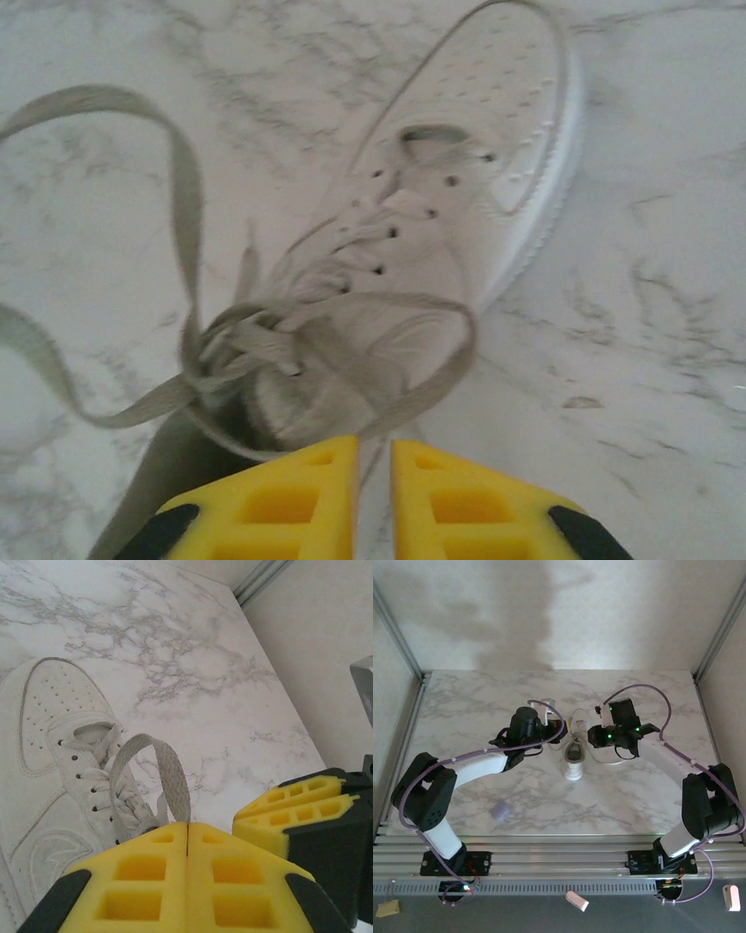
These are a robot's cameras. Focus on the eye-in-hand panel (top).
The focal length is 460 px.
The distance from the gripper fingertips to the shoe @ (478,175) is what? ~97 millimeters
